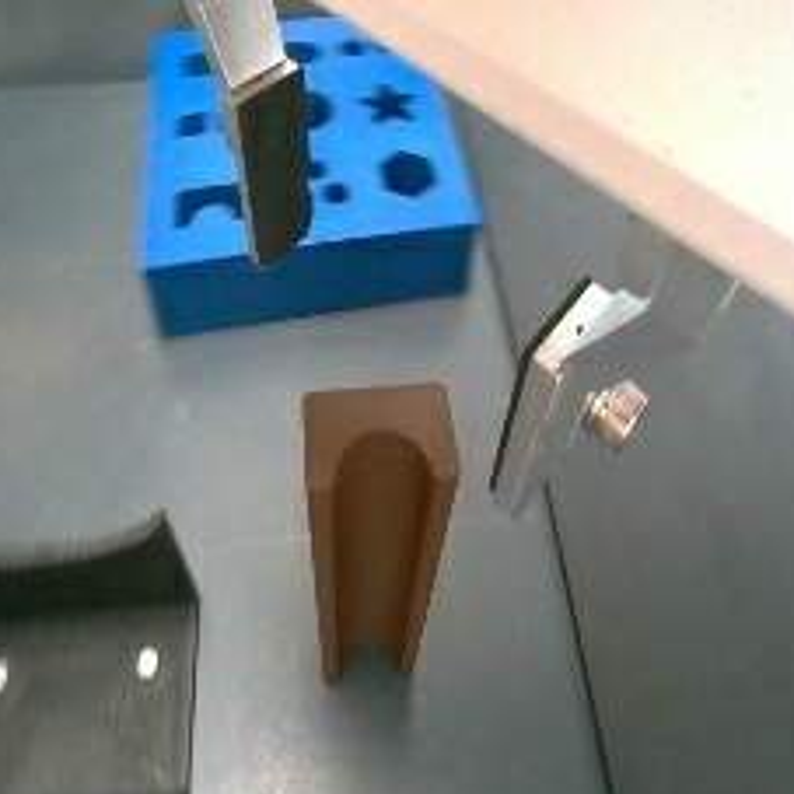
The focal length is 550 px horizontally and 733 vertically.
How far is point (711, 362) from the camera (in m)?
0.276
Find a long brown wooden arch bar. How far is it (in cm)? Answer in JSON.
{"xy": [383, 463], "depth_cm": 18.4}
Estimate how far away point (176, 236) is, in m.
0.361
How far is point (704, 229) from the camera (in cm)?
6.5
